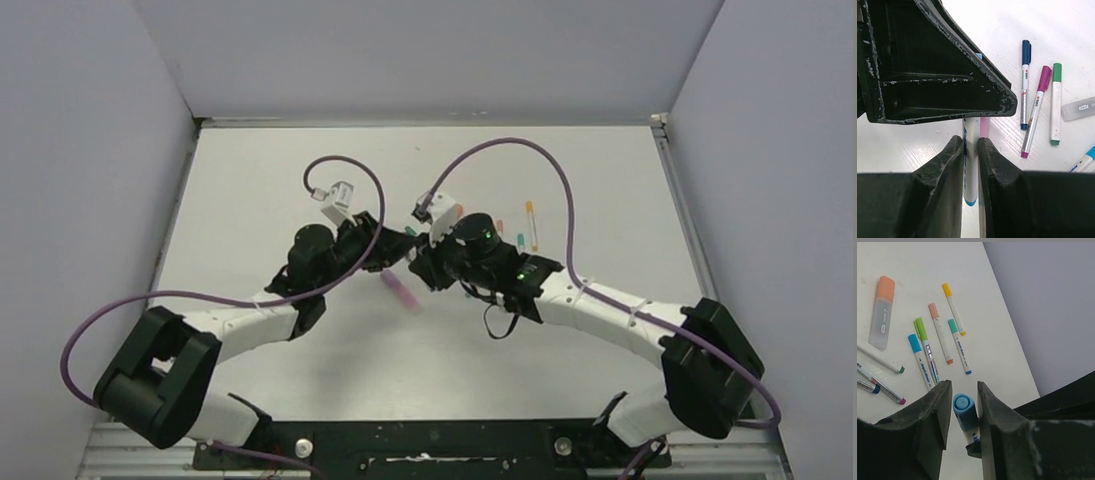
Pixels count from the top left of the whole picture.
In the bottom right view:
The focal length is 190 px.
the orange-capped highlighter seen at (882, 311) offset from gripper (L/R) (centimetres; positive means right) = -12.2
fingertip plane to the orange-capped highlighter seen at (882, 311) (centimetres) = 14.7
